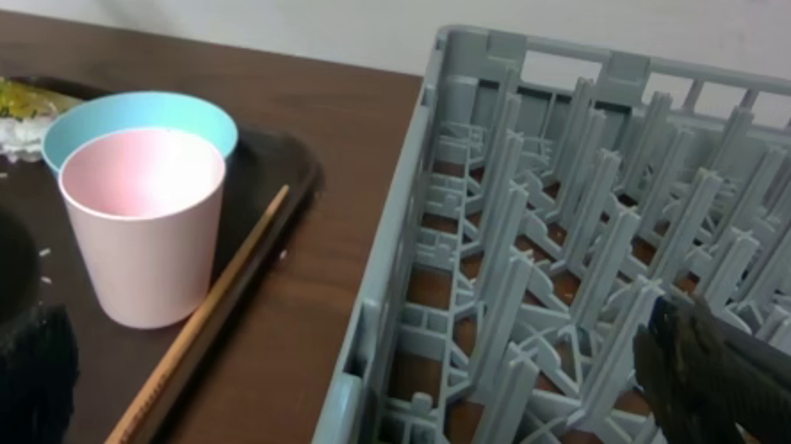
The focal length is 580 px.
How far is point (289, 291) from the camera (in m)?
0.33
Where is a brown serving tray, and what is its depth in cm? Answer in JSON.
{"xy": [18, 211], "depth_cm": 36.3}
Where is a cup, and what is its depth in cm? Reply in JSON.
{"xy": [141, 175], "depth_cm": 30.3}
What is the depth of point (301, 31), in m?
0.62
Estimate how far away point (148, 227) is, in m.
0.24
